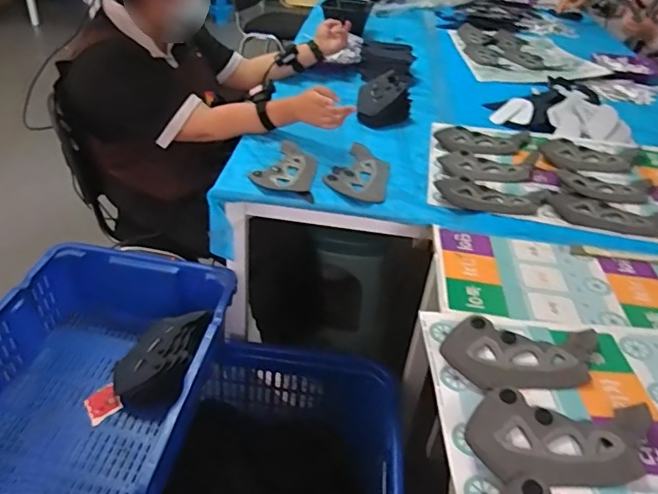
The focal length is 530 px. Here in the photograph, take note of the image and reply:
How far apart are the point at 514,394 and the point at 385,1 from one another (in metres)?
2.282

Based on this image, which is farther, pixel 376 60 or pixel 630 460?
pixel 376 60

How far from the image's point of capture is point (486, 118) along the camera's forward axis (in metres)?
1.471

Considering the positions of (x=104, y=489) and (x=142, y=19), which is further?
(x=142, y=19)

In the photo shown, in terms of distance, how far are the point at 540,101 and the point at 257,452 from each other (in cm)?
113.5

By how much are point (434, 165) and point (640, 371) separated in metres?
0.581

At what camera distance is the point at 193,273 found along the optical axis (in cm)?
115.2

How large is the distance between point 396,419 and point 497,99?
0.972 metres

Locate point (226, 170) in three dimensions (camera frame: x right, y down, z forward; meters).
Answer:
(-0.217, -0.161, 1.087)

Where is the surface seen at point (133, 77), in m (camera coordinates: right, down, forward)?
(-0.484, -0.418, 1.263)

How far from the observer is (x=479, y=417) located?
2.029 ft

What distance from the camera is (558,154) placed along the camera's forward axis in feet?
4.086

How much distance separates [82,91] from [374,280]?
91.5 centimetres

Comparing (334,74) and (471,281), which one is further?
(334,74)

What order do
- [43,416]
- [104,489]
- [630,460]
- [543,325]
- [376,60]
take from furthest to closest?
[376,60], [43,416], [104,489], [543,325], [630,460]

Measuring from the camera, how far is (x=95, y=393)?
1.038 m

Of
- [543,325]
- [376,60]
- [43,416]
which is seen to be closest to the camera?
[543,325]

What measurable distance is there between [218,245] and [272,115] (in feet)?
1.071

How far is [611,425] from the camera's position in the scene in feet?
2.153

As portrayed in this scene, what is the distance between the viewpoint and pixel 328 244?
1455 millimetres

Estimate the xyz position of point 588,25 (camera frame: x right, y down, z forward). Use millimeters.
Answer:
(1150, -994, 2460)

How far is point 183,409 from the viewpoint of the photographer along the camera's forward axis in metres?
0.861

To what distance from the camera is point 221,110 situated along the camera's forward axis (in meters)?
1.217
